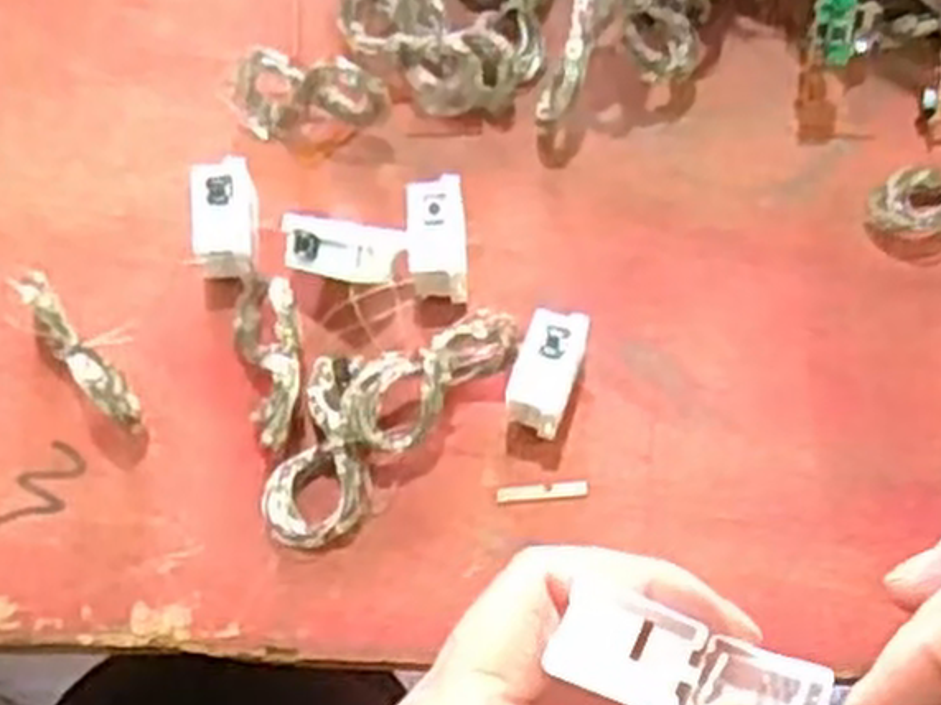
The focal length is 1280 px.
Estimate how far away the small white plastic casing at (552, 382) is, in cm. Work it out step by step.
Edges: (577, 312), (537, 437)
Physical size ≈ 3.2 cm
Size in the image = √((577 − 537)² + (437 − 312)²) = 131 px
Distance = focal length × physical size ÷ size in the image = 1280 × 3.2 ÷ 131 = 31.3 cm
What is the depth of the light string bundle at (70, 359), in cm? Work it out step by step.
Edges: (16, 278), (140, 433)
Physical size ≈ 4.8 cm
Size in the image = √((140 − 16)² + (433 − 278)²) = 198 px
Distance = focal length × physical size ÷ size in the image = 1280 × 4.8 ÷ 198 = 31.0 cm
